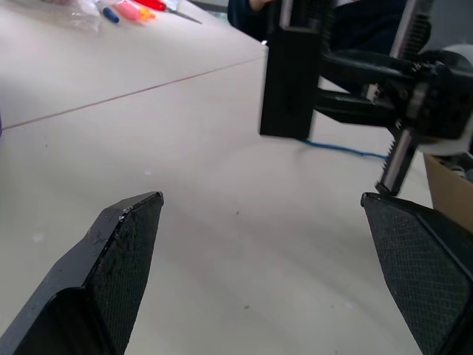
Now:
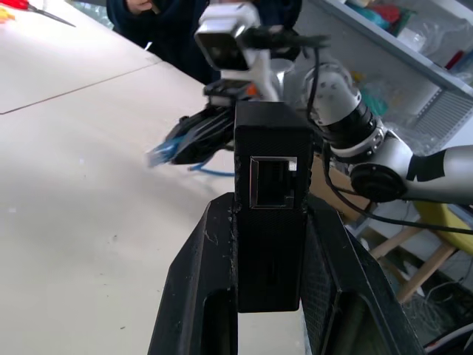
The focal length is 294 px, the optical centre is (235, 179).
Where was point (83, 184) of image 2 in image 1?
[209, 157]
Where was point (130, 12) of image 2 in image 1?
[251, 10]
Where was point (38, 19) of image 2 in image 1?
[173, 18]
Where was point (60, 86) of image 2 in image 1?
[189, 71]
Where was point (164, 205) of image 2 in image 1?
[287, 187]
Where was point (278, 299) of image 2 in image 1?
on the gripper
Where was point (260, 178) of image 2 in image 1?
moved
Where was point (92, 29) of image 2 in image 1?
[215, 25]
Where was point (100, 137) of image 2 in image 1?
[224, 117]
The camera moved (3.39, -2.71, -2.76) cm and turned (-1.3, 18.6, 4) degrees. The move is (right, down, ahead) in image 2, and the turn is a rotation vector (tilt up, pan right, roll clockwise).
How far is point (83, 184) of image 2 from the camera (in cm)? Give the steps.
Match in image 1: (209, 157)
Lens distortion: small
Without the rotation = (209, 157) rotated by (1.3, -18.6, -4) degrees = (104, 154)
Shift in y = 154 - 184 = -30 px
Pixels from centre = 154 - 179 = -25 px
Depth = (focal length × move down - pixels from centre × move ahead) / shift = (294 × (-2.71) - (-25) × (-2.76)) / (-30) = (-796.74 - 69) / (-30) = -865.74 / (-30) = 28.9 cm
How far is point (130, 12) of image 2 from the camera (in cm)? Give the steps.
Match in image 1: (251, 10)
Lens distortion: small
Without the rotation = (251, 10) rotated by (1.3, -18.6, -4) degrees = (140, -4)
Shift in y = -4 - 12 = -16 px
Pixels from centre = -4 - 179 = -183 px
Depth = (focal length × move down - pixels from centre × move ahead) / shift = (294 × (-2.71) - (-183) × (-2.76)) / (-16) = (-796.74 - 505.08) / (-16) = -1301.82 / (-16) = 81.4 cm
